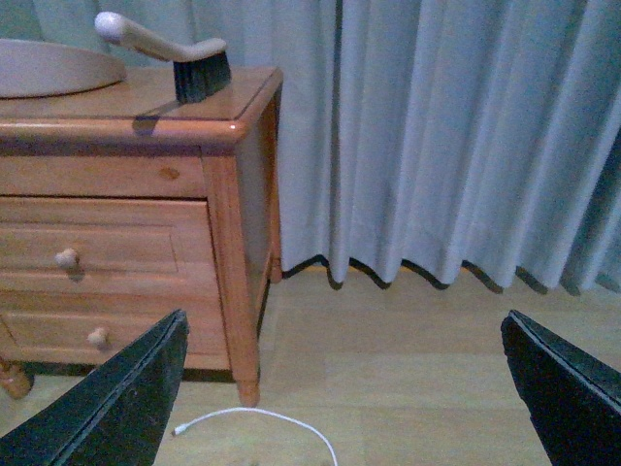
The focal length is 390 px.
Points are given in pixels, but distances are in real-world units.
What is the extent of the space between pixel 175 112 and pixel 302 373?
0.52m

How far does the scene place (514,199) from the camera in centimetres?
84.0

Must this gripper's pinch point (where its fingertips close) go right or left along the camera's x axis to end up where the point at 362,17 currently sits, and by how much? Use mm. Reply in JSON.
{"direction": "right", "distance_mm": 77}

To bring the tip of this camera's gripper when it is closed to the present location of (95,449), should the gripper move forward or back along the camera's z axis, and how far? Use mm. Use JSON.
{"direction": "back", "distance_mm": 38}

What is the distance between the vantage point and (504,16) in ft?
2.08

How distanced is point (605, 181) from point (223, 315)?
31.80 inches

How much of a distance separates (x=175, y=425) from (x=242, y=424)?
109 millimetres

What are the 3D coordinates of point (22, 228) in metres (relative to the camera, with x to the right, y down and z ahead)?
(-0.354, -0.011, 0.470)

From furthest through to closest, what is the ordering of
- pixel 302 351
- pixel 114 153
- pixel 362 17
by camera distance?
pixel 302 351, pixel 362 17, pixel 114 153

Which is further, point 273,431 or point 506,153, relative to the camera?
point 506,153

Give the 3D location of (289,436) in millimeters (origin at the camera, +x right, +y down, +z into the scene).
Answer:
(-34, 324, 626)

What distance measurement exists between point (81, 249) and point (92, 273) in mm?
35

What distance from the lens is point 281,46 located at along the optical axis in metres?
0.70

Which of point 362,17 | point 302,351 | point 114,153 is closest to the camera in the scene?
point 114,153

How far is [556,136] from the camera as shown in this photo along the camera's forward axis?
2.426 feet

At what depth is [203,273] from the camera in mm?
486

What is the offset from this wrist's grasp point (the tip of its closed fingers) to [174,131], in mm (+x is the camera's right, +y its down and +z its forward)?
(-146, -130, 289)

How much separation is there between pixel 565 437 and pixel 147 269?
1.576 ft

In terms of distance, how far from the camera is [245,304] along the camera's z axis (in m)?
0.51

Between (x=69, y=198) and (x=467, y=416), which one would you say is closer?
(x=69, y=198)

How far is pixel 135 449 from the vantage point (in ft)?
0.25

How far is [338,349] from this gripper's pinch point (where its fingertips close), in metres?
0.72

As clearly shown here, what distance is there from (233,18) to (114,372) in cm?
73.2

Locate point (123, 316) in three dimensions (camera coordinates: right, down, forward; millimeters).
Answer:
(-254, 108, 522)

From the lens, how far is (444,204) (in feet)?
2.86

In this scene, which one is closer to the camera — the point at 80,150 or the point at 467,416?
the point at 80,150

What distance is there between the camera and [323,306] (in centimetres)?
89.4
